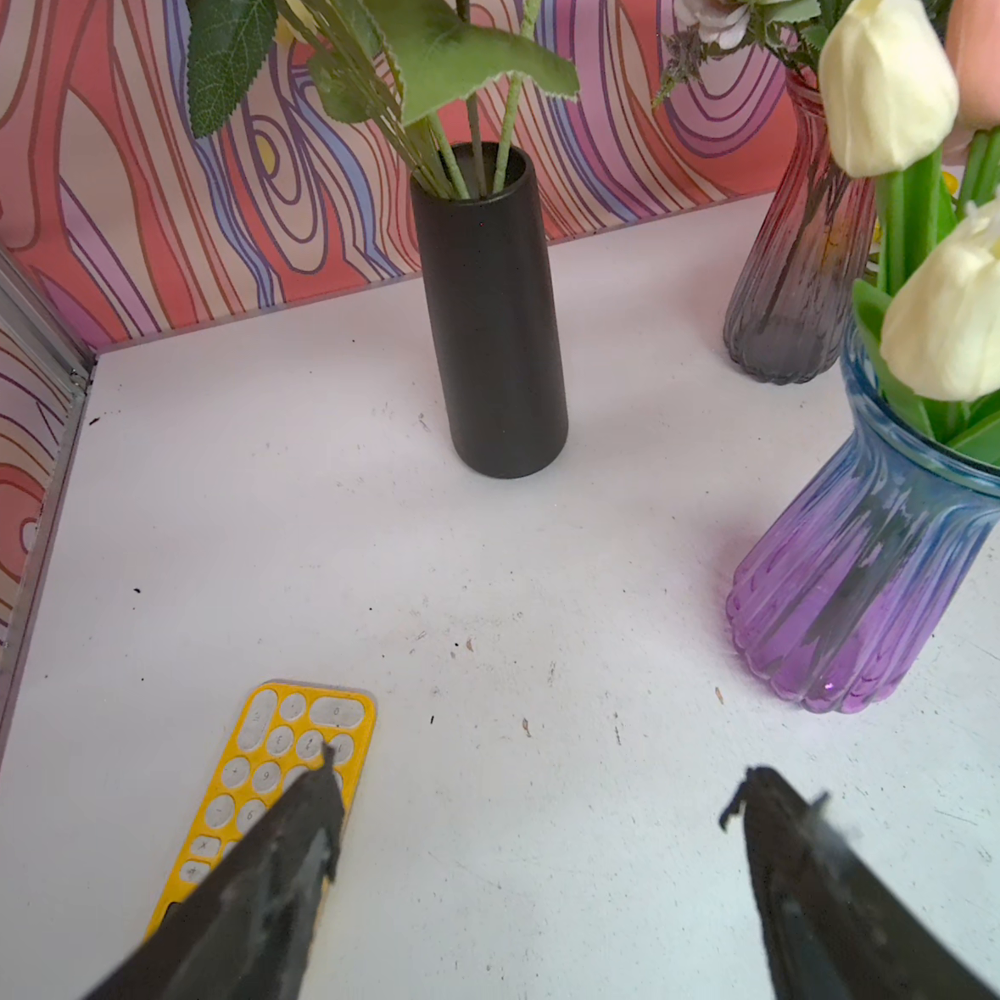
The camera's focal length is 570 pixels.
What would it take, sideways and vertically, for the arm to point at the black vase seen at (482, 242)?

Left 2.8 cm / up 5.7 cm.

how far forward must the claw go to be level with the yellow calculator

Around 19.4 cm.

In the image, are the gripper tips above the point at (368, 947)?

Yes.

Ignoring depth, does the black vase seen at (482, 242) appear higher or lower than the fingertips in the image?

Higher.

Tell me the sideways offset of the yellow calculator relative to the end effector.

Left 14.6 cm.

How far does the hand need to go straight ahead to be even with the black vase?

Around 27.5 cm.

